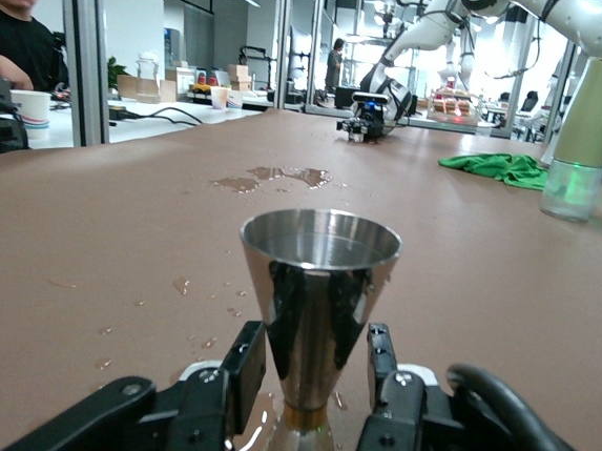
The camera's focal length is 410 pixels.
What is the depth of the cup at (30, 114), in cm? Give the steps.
True size ≈ 8.9 cm
Endpoints: (30, 90), (30, 138)
Size in pixels = 138 - 90 = 48 px
Distance = focal length * true size / size in pixels = 410 * 8.9 / 48 = 76.0 cm
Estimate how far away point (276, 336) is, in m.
0.114
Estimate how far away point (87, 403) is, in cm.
9.9
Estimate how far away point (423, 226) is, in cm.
50.3
